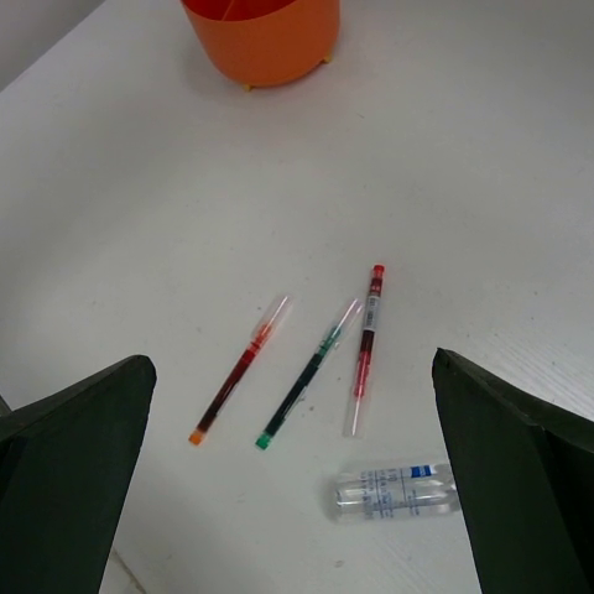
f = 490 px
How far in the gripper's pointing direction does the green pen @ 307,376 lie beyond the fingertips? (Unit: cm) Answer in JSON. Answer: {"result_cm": 12.3}
